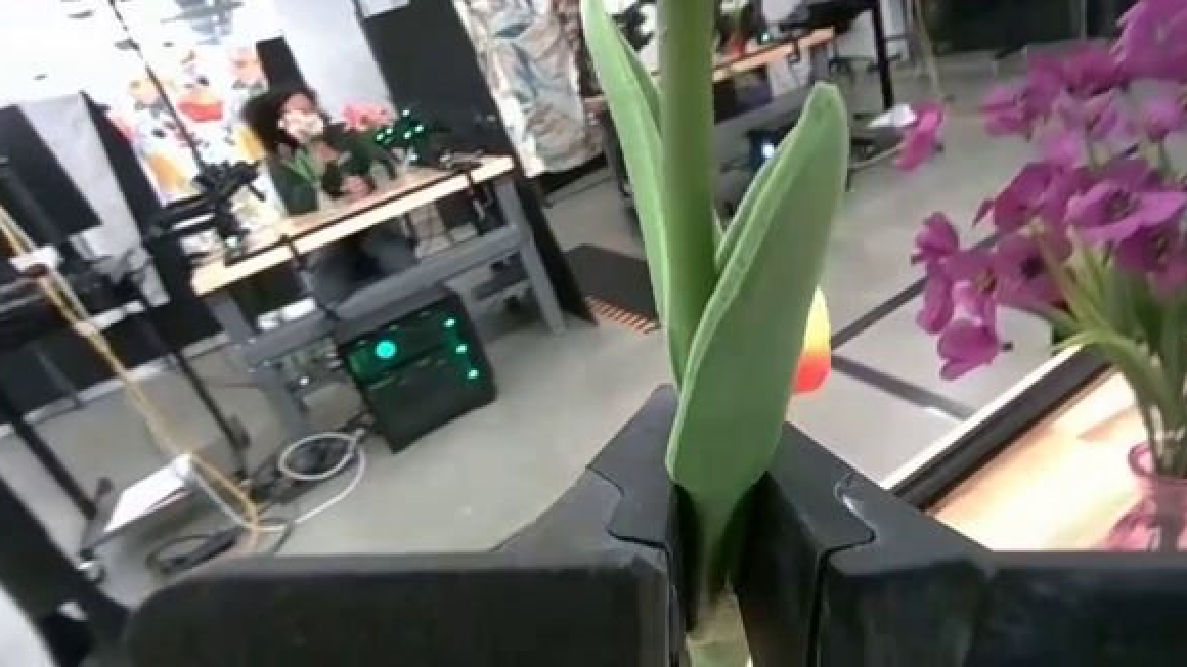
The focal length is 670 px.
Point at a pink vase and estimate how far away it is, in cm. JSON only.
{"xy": [1163, 524], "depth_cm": 34.8}
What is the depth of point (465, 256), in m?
2.69
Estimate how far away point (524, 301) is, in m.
3.32
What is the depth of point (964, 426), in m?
0.55
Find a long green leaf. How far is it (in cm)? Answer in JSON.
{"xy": [745, 350], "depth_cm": 7.5}
